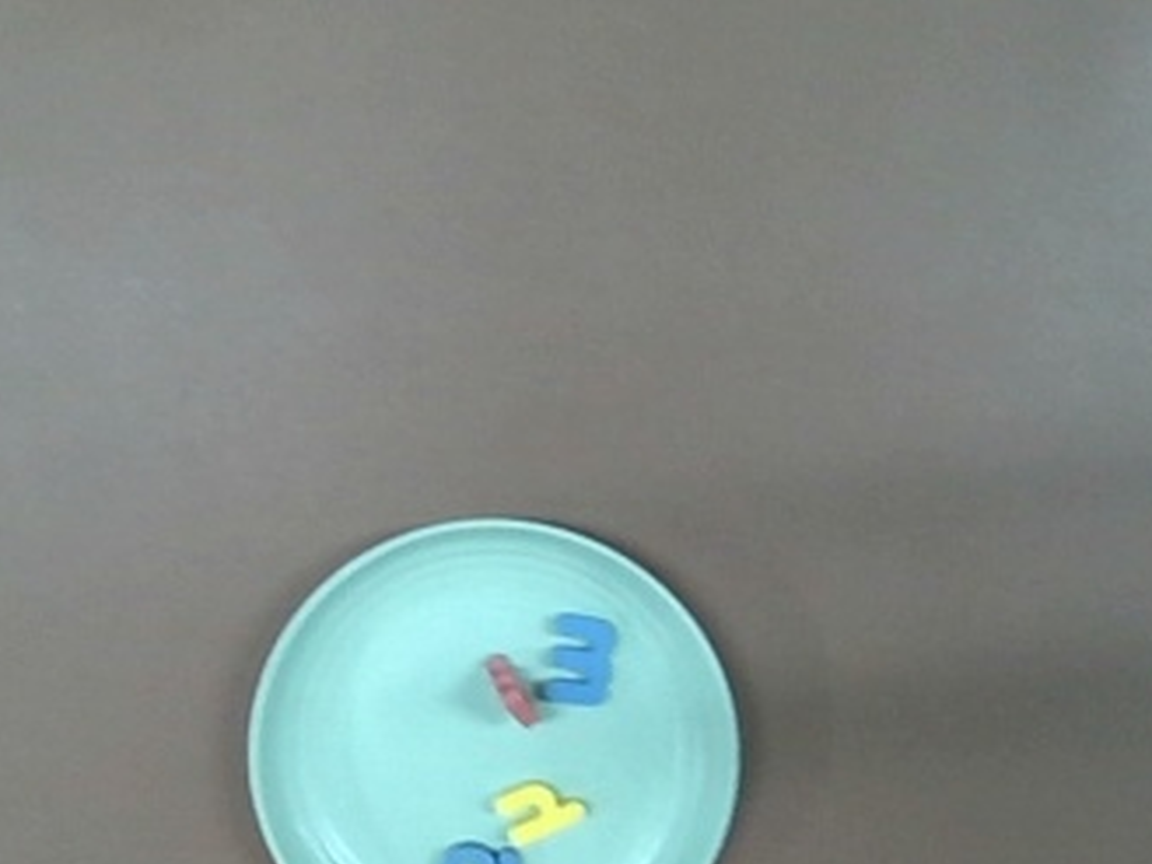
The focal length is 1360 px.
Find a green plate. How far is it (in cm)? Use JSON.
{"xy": [365, 753], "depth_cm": 58.3}
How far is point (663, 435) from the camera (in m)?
0.56
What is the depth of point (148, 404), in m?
0.57
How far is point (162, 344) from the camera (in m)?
0.56
